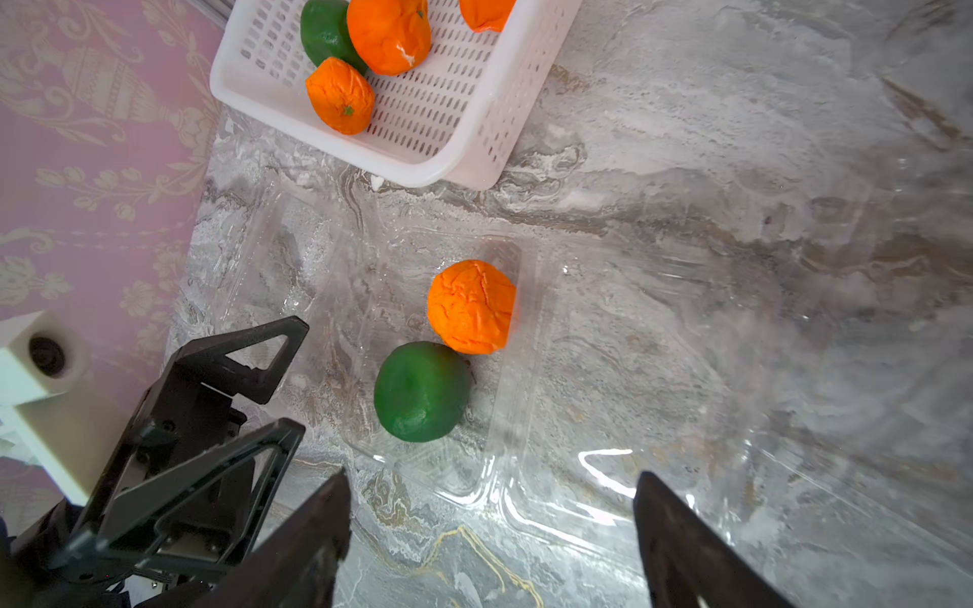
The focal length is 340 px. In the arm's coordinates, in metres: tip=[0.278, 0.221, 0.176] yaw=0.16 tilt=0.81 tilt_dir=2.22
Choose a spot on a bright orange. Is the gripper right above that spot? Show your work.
Bright orange: pixel (471, 294)
Going straight down, the gripper lands at: (592, 428)
Gap right in the image: about -0.065 m
Gap up in the image: about 0.083 m
Image right, in the arm's axes = (cos(yaw), sin(yaw)) = (cos(0.16), sin(0.16)) = (0.987, 0.159)
Image up, in the arm's axes = (-sin(yaw), cos(yaw)) = (-0.159, 0.987)
Move = gap right * image right + gap up * image up = -0.065 * (0.987, 0.159) + 0.083 * (-0.159, 0.987) = (-0.077, 0.072) m
Target = tip + move = (0.278, 0.221) + (-0.077, 0.072) = (0.201, 0.293) m
Length of the move = sqrt((-0.077)^2 + 0.072^2) = 0.105 m
Lined up (within 0.02 m)? 0.105 >= 0.02, so no
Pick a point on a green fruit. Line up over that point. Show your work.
Green fruit: pixel (423, 383)
Going straight down, the gripper lands at: (592, 428)
Gap right in the image: about -0.101 m
Gap up in the image: about 0.027 m
Image right, in the arm's axes = (cos(yaw), sin(yaw)) = (cos(0.16), sin(0.16)) = (0.987, 0.159)
Image up, in the arm's axes = (-sin(yaw), cos(yaw)) = (-0.159, 0.987)
Move = gap right * image right + gap up * image up = -0.101 * (0.987, 0.159) + 0.027 * (-0.159, 0.987) = (-0.104, 0.011) m
Target = tip + move = (0.278, 0.221) + (-0.104, 0.011) = (0.174, 0.232) m
Length of the move = sqrt((-0.104)^2 + 0.011^2) = 0.105 m
Lined up to begin with (within 0.02 m)? 0.105 >= 0.02, so no
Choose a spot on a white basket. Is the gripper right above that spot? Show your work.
White basket: pixel (420, 98)
Going straight down, the gripper lands at: (592, 428)
Gap right in the image: about -0.152 m
Gap up in the image: about 0.298 m
Image right, in the arm's axes = (cos(yaw), sin(yaw)) = (cos(0.16), sin(0.16)) = (0.987, 0.159)
Image up, in the arm's axes = (-sin(yaw), cos(yaw)) = (-0.159, 0.987)
Move = gap right * image right + gap up * image up = -0.152 * (0.987, 0.159) + 0.298 * (-0.159, 0.987) = (-0.197, 0.270) m
Target = tip + move = (0.278, 0.221) + (-0.197, 0.270) = (0.081, 0.491) m
Length of the move = sqrt((-0.197)^2 + 0.270^2) = 0.334 m
Lined up (within 0.02 m)? 0.334 >= 0.02, so no
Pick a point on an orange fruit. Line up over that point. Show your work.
Orange fruit: pixel (339, 89)
Going straight down, the gripper lands at: (592, 428)
Gap right in the image: about -0.214 m
Gap up in the image: about 0.292 m
Image right, in the arm's axes = (cos(yaw), sin(yaw)) = (cos(0.16), sin(0.16)) = (0.987, 0.159)
Image up, in the arm's axes = (-sin(yaw), cos(yaw)) = (-0.159, 0.987)
Move = gap right * image right + gap up * image up = -0.214 * (0.987, 0.159) + 0.292 * (-0.159, 0.987) = (-0.258, 0.254) m
Target = tip + move = (0.278, 0.221) + (-0.258, 0.254) = (0.020, 0.475) m
Length of the move = sqrt((-0.258)^2 + 0.254^2) = 0.362 m
Lined up to begin with (within 0.02 m)? 0.362 >= 0.02, so no
